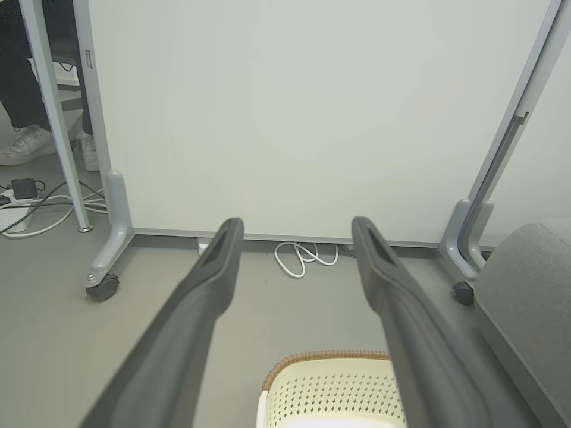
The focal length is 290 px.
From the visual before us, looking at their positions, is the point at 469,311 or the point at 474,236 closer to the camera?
the point at 469,311

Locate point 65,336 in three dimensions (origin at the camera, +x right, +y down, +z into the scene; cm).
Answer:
(-44.8, 24.9, 61.2)

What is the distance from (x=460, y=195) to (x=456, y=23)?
1.471 feet

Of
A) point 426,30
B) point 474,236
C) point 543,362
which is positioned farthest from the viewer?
point 474,236

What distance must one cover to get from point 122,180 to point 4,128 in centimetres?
145.6

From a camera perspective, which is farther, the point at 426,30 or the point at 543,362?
the point at 426,30

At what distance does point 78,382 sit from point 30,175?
103.6cm

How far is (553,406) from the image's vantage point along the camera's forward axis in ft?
1.394

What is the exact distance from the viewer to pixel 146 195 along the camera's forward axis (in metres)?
0.768

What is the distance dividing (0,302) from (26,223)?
0.328 meters

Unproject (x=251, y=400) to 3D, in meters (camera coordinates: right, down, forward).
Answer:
(-0.061, 0.340, 0.534)

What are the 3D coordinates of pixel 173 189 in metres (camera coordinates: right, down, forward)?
(-0.283, -0.062, 0.761)

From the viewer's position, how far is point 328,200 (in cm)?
79.5

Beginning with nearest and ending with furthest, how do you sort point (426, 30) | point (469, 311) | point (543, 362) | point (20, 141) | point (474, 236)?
1. point (543, 362)
2. point (426, 30)
3. point (469, 311)
4. point (474, 236)
5. point (20, 141)

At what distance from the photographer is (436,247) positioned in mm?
909

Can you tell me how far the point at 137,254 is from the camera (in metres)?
0.839

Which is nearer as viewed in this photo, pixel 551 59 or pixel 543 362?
pixel 543 362

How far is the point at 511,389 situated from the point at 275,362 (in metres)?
0.501

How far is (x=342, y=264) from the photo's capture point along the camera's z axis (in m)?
0.879

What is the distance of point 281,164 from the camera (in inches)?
28.91

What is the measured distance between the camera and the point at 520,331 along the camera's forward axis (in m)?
0.506

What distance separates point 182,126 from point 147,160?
0.125m

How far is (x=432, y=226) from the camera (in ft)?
2.813
